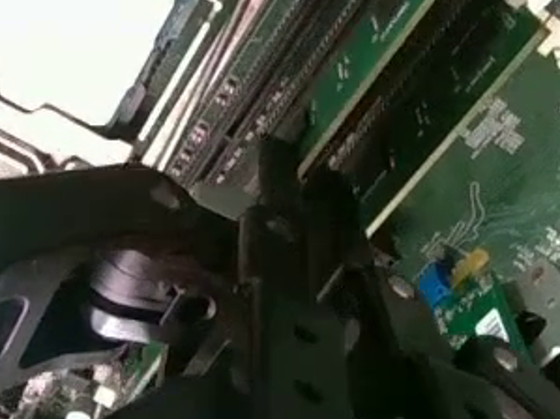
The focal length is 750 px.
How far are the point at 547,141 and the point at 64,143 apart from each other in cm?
11.4

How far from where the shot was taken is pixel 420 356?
0.106 metres

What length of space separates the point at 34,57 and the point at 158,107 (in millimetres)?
29

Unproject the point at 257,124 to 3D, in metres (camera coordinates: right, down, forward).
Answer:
(-0.005, -0.020, 0.176)

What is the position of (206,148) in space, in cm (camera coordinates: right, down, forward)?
(-1.8, -1.5, 17.9)

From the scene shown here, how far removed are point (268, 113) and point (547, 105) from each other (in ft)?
0.211

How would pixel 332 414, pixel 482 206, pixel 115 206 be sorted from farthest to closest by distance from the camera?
pixel 482 206
pixel 115 206
pixel 332 414

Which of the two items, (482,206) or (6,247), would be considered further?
(482,206)

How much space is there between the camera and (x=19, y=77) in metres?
0.165

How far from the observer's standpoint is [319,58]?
16.6cm

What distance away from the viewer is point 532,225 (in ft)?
0.628

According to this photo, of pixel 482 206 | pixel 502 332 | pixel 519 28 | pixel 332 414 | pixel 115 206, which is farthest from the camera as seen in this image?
pixel 482 206

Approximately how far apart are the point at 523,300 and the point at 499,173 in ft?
0.110

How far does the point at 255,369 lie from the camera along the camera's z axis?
8.6 centimetres

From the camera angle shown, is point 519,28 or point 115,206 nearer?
point 115,206

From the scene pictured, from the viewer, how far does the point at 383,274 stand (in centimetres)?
13.5

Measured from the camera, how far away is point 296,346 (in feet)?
0.301

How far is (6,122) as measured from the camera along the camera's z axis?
0.564 feet

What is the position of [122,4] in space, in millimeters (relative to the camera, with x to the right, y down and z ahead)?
(-33, -43, 155)

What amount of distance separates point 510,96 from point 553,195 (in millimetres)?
30

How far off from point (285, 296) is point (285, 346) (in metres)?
0.017

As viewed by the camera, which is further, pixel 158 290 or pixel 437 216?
pixel 437 216

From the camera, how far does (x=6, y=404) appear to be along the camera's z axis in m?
0.225
